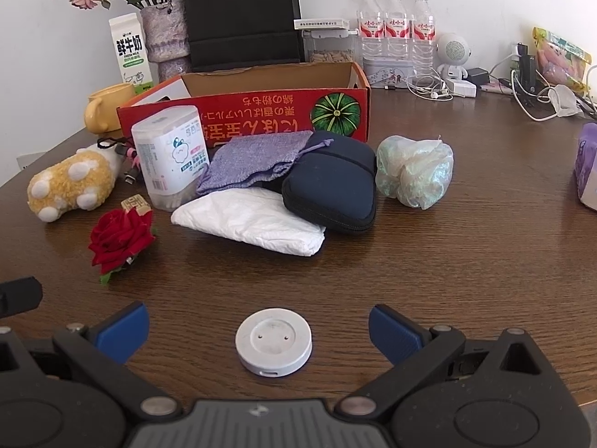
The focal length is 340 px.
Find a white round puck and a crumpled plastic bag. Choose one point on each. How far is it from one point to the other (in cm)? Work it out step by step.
White round puck: pixel (272, 341), depth ≈ 17.3 cm
Crumpled plastic bag: pixel (414, 171), depth ≈ 24.1 cm
Gap across the image ≈ 15.3 cm
Depth gap = 24.1 − 17.3 = 6.8 cm
Total distance = √(gap across the image² + depth gap²) = √(15.3² + 6.8²) = 16.7 cm
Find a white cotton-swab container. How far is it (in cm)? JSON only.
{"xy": [170, 160], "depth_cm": 28.1}
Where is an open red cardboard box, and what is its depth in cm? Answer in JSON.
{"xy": [260, 115], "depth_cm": 38.7}
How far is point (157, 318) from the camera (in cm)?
20.3
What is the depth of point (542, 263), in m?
0.192
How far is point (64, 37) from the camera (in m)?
0.840
